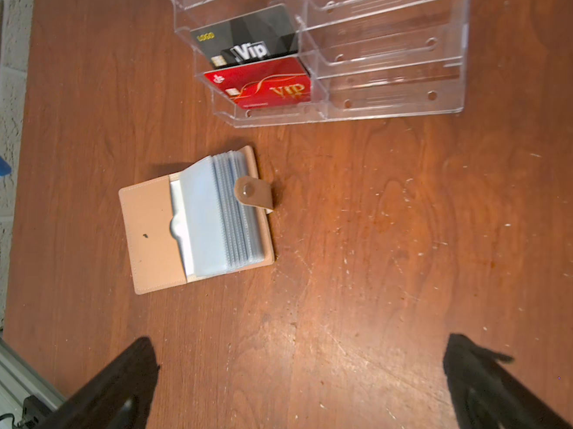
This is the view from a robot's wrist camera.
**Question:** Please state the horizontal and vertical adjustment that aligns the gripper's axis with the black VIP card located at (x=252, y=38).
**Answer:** It's 3.7cm left and 8.3cm up.

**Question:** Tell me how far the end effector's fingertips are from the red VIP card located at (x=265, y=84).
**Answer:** Close to 19.0cm.

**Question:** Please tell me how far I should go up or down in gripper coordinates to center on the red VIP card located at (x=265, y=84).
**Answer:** Shift 5.2cm up.

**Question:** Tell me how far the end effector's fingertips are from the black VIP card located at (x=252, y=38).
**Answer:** Close to 18.9cm.

